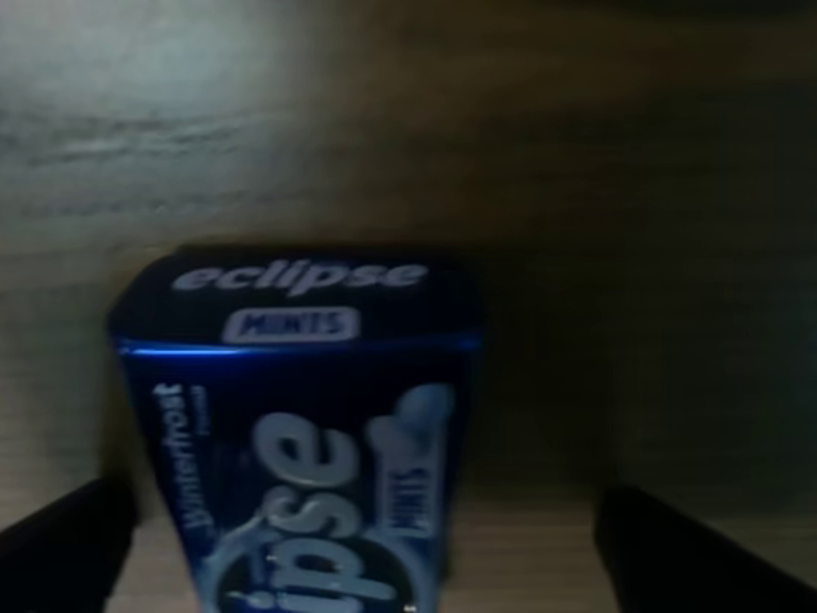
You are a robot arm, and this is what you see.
Input: How far from the tips of my gripper is the blue mint box at 305,445 (centimetres)?
Output: 4.2 cm
